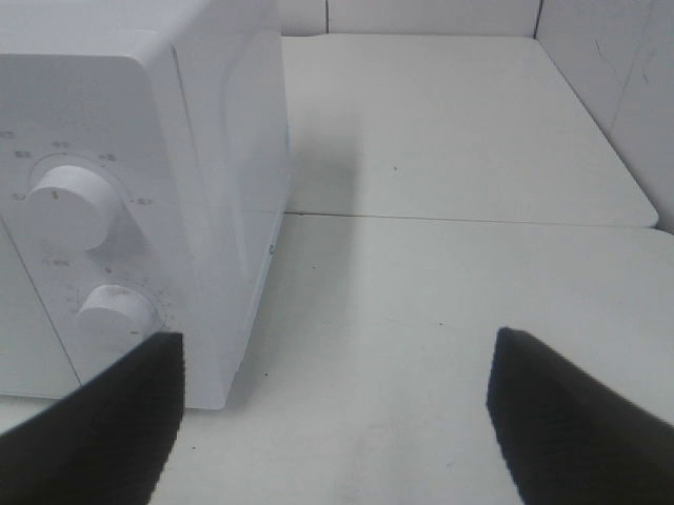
1. Check whether the knobs at <68, 205> sits less than 30 centimetres away from the jaw tips.
Yes
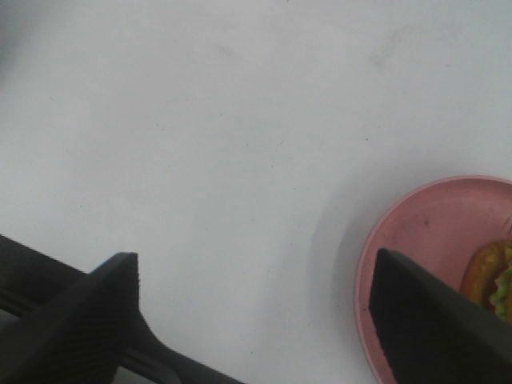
2. Check whether the burger at <495, 279> sits less than 30 centimetres away from the jaw tips.
Yes
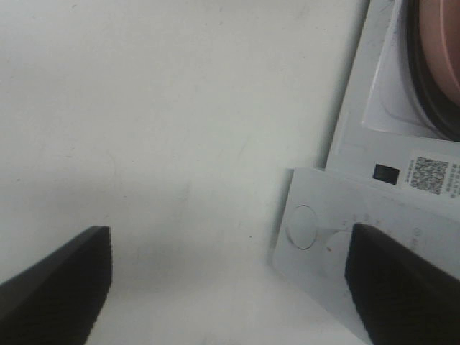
3. Check whether the dial sits less than 10 centimetres away from the jaw tips.
No
